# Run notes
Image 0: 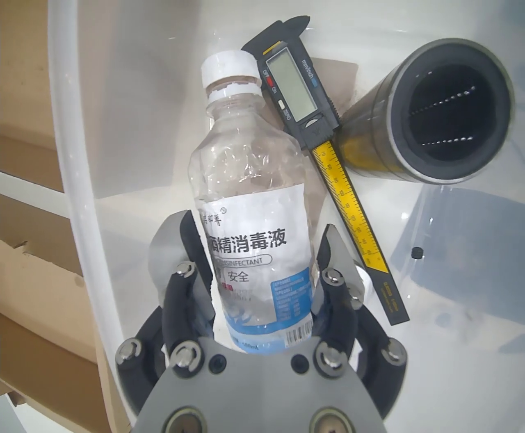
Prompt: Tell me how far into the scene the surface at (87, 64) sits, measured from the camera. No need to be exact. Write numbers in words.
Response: fourteen centimetres

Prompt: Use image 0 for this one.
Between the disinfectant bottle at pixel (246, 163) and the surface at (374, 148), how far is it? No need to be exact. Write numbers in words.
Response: five centimetres

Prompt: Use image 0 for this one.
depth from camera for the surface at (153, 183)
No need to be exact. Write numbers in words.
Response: sixteen centimetres

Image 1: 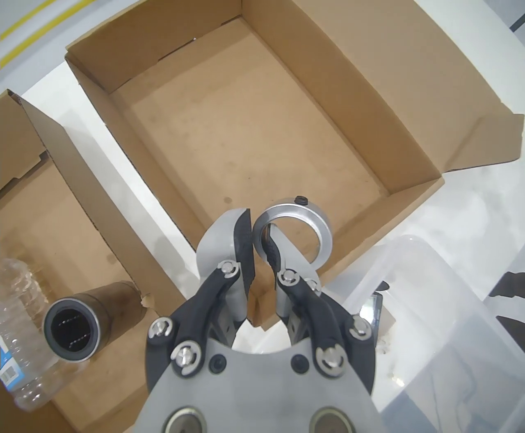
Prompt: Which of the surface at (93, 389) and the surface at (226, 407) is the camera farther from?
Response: the surface at (93, 389)

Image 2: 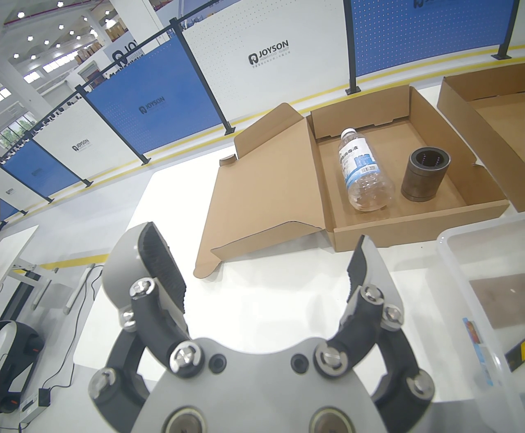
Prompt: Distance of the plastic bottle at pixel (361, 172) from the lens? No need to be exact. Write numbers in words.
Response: thirty centimetres

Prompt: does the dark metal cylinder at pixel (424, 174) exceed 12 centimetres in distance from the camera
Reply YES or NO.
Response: YES

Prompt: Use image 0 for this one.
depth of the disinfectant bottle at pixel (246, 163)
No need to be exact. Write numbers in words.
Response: nine centimetres

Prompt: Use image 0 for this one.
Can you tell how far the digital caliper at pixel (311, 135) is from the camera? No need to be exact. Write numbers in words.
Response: twelve centimetres

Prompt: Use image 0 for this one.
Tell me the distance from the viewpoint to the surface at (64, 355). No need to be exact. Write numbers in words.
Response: twenty-four centimetres

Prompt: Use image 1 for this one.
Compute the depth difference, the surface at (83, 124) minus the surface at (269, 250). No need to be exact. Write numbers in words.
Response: ten centimetres

